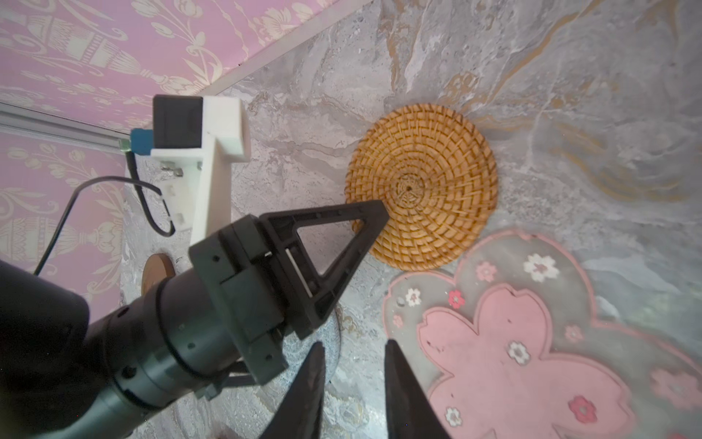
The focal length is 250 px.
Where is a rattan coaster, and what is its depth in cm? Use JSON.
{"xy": [422, 162], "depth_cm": 16.6}
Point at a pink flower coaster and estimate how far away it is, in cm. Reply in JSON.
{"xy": [523, 368], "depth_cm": 13.4}
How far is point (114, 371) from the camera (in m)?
0.111
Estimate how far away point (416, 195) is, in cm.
16.8
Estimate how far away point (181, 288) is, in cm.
12.4
